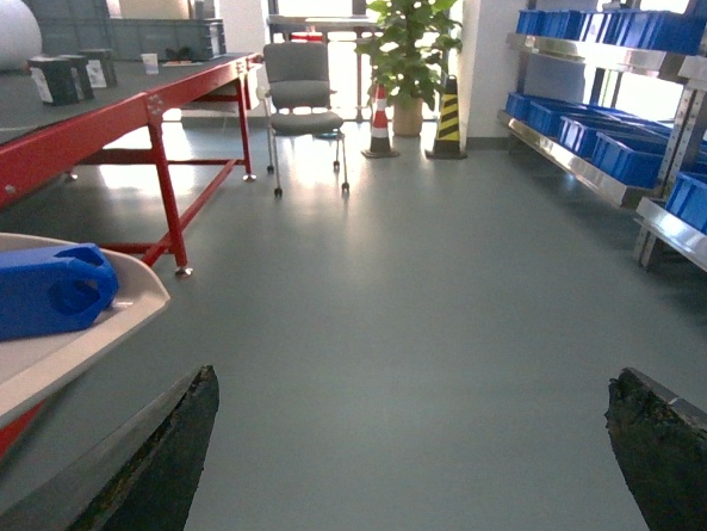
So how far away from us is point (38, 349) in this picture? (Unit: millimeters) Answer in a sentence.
Point (38, 349) appears at a camera distance of 288 mm.
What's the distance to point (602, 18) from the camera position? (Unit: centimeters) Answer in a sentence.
Point (602, 18) has a depth from the camera of 242.6 cm.
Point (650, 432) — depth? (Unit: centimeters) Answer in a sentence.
The distance from the camera to point (650, 432) is 8.1 cm.
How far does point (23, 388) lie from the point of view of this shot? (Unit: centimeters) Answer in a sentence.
Point (23, 388) has a depth from the camera of 24.3 cm.
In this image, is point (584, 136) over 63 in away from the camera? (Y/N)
Y.
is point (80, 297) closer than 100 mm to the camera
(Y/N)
N.
